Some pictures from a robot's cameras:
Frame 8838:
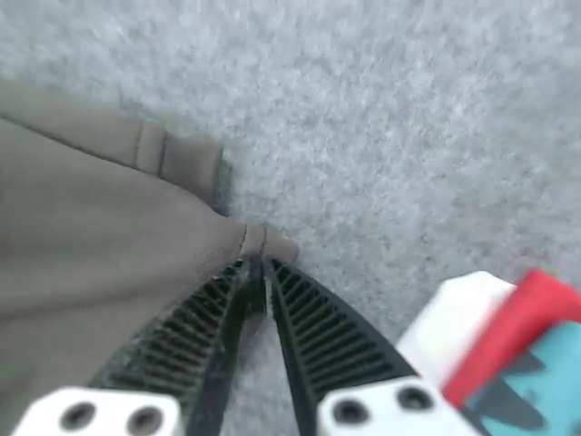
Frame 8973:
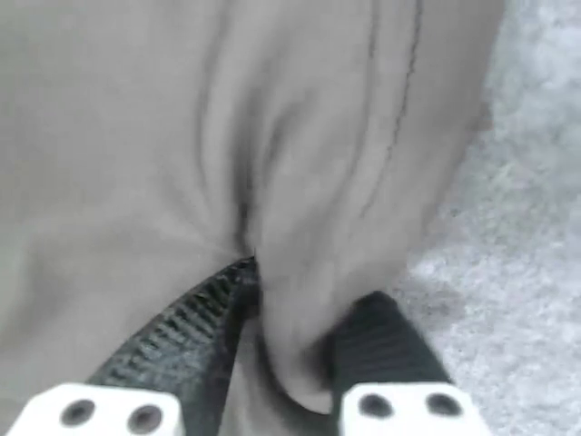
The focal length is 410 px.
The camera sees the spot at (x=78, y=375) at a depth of 6 in.
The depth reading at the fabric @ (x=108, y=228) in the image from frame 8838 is 5 in.
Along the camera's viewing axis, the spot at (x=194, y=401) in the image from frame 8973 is 3 in out.
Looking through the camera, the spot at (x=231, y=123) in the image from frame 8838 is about 6 in away.
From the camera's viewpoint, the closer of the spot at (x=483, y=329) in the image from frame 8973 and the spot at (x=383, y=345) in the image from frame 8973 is the spot at (x=383, y=345) in the image from frame 8973.
